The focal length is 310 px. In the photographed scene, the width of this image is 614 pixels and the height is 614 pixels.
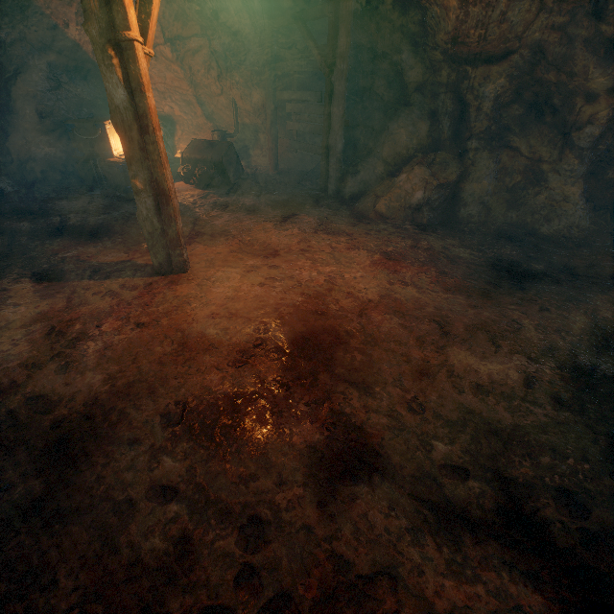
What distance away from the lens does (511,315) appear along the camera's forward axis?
4.05 meters

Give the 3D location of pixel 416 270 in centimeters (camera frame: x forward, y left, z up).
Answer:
(517, -185, 62)

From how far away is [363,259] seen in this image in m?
5.53

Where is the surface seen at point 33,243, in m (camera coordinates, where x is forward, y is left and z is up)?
(5.83, 5.20, 1.21)

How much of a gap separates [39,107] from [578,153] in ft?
47.2

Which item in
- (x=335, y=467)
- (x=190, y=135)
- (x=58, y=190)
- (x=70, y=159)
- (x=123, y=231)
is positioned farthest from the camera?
(x=190, y=135)

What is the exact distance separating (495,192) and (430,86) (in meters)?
3.10

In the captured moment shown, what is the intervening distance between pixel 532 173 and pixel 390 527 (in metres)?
8.36

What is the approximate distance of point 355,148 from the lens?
9469 millimetres

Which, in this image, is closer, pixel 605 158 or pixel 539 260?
pixel 539 260

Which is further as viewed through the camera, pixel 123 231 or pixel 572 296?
pixel 123 231

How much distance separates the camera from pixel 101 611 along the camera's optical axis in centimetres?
171

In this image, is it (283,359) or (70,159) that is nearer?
(283,359)

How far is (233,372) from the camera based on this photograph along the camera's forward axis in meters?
3.18

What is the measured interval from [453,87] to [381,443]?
842 centimetres

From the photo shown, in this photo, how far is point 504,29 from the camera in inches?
218

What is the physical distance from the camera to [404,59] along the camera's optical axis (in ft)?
25.3

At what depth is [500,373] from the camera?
3.20 meters

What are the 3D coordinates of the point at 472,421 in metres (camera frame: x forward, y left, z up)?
(2.76, -1.49, -1.03)

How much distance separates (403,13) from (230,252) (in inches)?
273

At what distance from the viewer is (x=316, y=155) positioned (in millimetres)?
11664

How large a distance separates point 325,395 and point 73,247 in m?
5.73

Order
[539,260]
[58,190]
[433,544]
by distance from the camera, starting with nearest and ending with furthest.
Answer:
[433,544]
[539,260]
[58,190]
